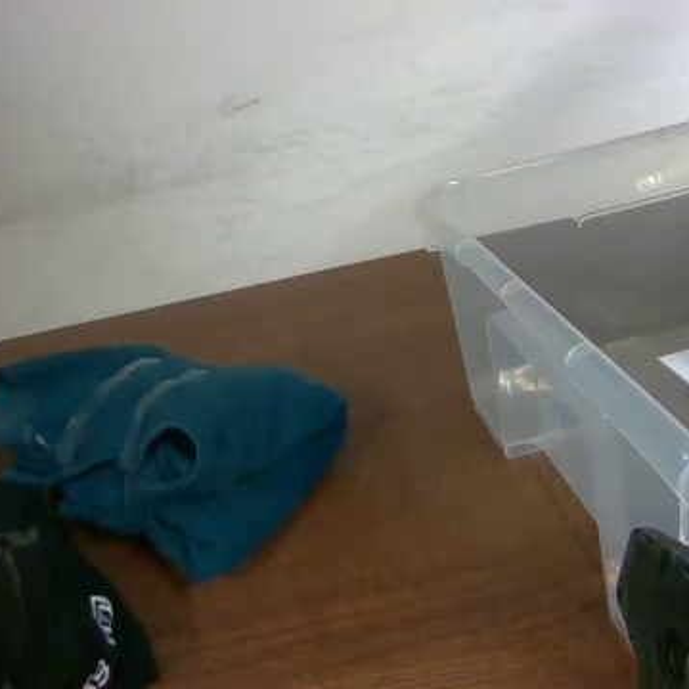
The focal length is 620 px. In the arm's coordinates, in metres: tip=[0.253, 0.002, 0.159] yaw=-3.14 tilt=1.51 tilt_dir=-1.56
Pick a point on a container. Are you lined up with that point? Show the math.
Container: pixel (580, 238)
Going straight down, the gripper lands: below the image
Gap right in the image ≈ 0.137 m
Gap up in the image ≈ 0.287 m
Image right, in the arm's axes = (cos(yaw), sin(yaw)) = (cos(-3.14), sin(-3.14)) = (-1.000, -0.002)
Image up, in the arm's axes = (-sin(yaw), cos(yaw)) = (0.002, -1.000)
Move = gap right × image right + gap up × image up = 0.137 × (-1.000, -0.002) + 0.287 × (0.002, -1.000) = (-0.136, -0.287) m
Goal = tip + move = (0.253, 0.002) + (-0.136, -0.287) = (0.117, -0.285) m
Length of the move = √((-0.136)² + (-0.287)²) = 0.318 m
Lined up (within 0.02 m)? 0.318 ≥ 0.02, so no
